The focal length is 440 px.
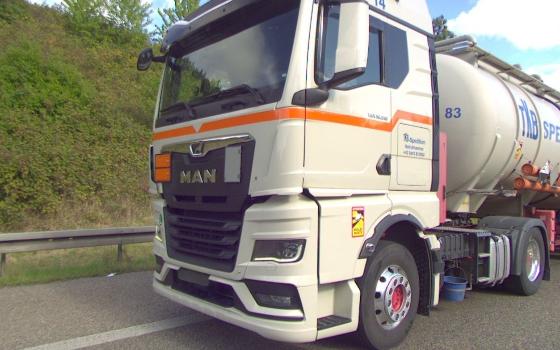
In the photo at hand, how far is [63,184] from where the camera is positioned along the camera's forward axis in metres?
11.0

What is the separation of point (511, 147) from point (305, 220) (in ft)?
14.8

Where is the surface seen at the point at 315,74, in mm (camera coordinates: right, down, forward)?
(278, -756, 3533)

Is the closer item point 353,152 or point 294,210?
point 294,210

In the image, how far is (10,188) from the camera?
997 centimetres

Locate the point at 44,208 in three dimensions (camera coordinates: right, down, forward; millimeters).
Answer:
(-5794, 777, 10543)

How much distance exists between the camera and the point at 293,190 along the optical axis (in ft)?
11.2

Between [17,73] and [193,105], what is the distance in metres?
10.9

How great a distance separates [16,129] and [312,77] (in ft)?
35.9

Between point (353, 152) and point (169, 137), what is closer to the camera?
point (353, 152)

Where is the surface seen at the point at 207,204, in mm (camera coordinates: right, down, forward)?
(-676, 258, 4073)

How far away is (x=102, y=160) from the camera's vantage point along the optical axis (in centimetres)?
1276

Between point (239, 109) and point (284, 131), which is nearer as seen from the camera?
point (284, 131)

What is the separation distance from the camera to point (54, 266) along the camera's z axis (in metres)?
8.94

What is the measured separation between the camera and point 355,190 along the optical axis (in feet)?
12.4

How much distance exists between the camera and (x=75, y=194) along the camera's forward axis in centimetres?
1116

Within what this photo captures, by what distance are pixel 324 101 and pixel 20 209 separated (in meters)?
9.43

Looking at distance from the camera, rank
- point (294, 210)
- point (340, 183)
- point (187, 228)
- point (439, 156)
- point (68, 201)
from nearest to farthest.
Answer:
point (294, 210), point (340, 183), point (187, 228), point (439, 156), point (68, 201)

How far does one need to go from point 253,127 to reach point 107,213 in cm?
928

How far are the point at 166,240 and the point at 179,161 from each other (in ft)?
2.87

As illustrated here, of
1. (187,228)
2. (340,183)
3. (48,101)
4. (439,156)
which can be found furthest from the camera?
(48,101)

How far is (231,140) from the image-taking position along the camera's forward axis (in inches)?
146

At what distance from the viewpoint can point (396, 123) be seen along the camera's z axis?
4226mm
